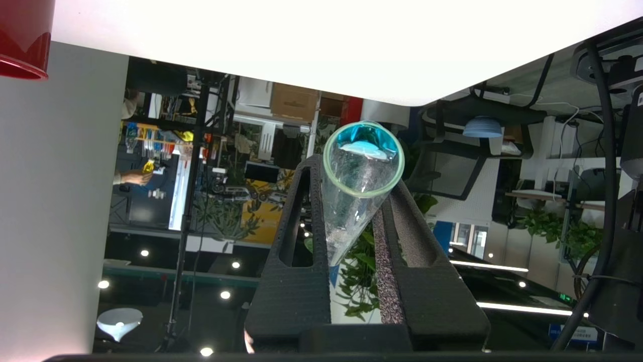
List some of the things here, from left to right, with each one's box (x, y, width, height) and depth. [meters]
- white pendant lamp: [97, 308, 46, 34]; 2.617 m
- cardboard box: [270, 83, 49, 40]; 2.462 m
- cardboard box: [319, 92, 25, 25]; 3.348 m
- black chair: [405, 96, 142, 104]; 2.222 m
- blue bowl: [463, 116, 39, 22]; 1.814 m
- cardboard box: [503, 126, 20, 18]; 2.148 m

